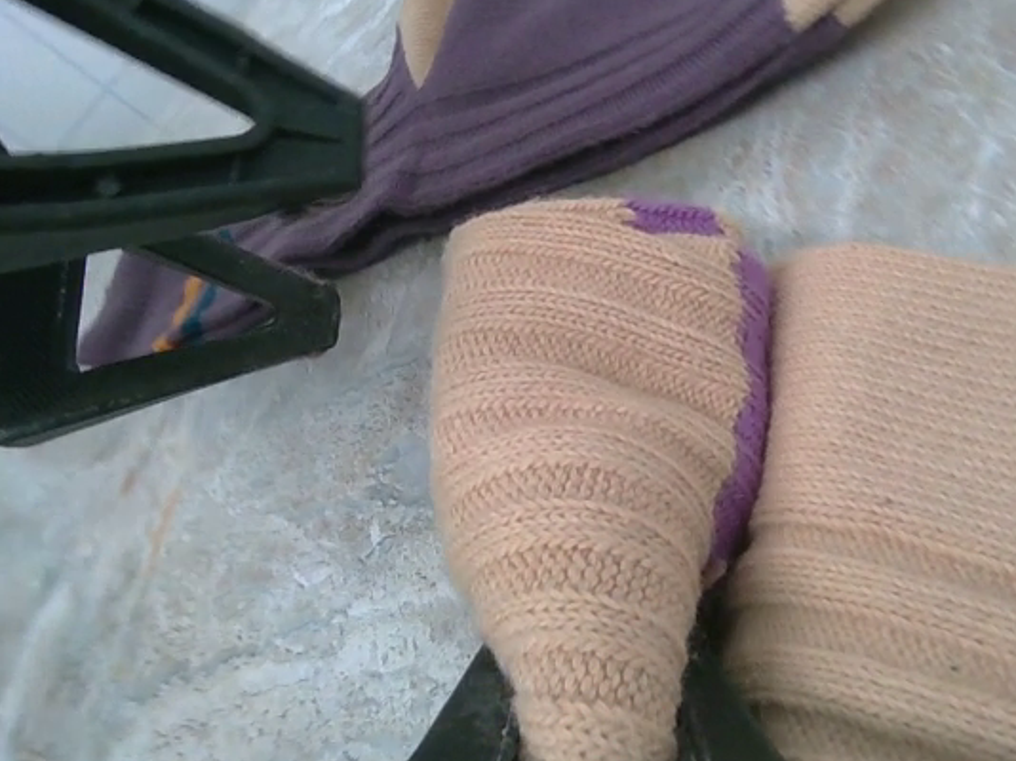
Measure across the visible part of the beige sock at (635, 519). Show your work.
Physical size ≈ 4.0 cm
Edges: (437, 515), (745, 522)
Size in the image = √((745 - 437)² + (522 - 515)²) = 308 px
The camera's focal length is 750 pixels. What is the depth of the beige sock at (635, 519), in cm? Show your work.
Distance from the camera = focal length × physical size / size in the image = 750 × 4.0 / 308 = 9.7 cm
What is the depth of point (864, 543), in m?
0.091
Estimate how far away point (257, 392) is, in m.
0.230
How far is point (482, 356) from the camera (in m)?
0.093
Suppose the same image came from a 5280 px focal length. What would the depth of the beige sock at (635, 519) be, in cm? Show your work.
Distance from the camera = focal length × physical size / size in the image = 5280 × 4.0 / 308 = 68.6 cm
